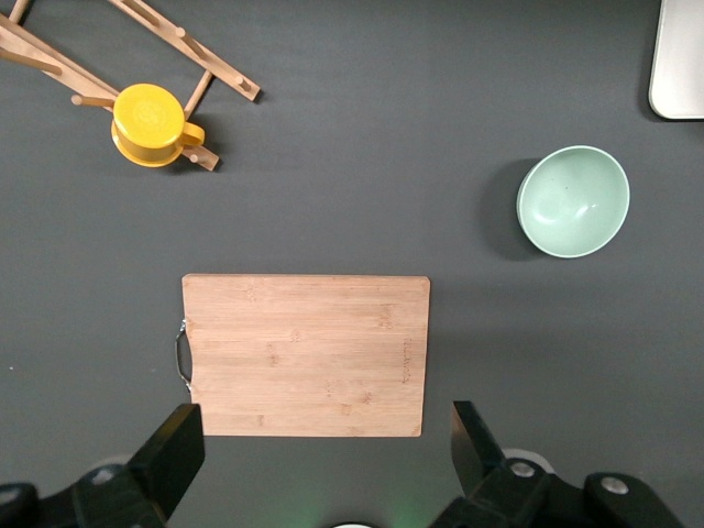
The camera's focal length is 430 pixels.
* **the wooden cutting board at x=299, y=354 width across:** 324 mm
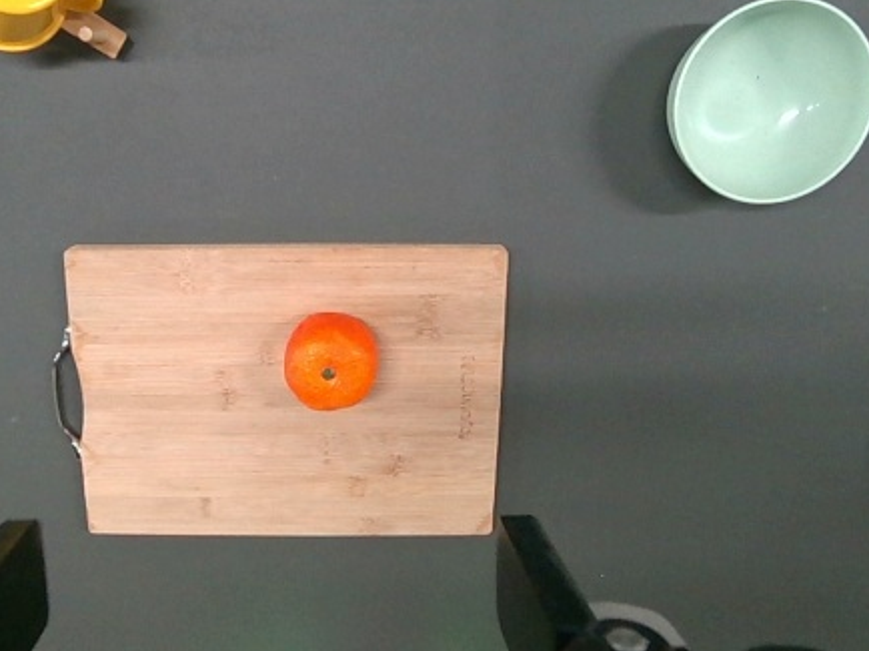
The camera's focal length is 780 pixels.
* **the orange at x=331, y=351 width across:** 65 mm
